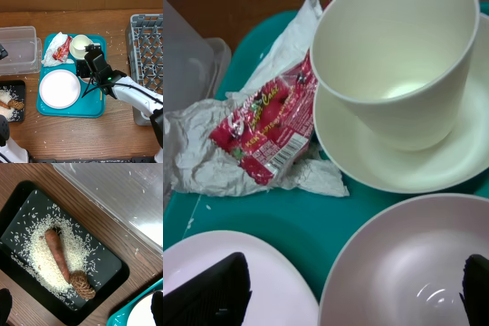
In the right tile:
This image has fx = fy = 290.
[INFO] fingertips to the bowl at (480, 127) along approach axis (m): 0.108
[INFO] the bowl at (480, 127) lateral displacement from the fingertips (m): right: 0.079
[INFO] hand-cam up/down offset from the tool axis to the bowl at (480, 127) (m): up: 0.014
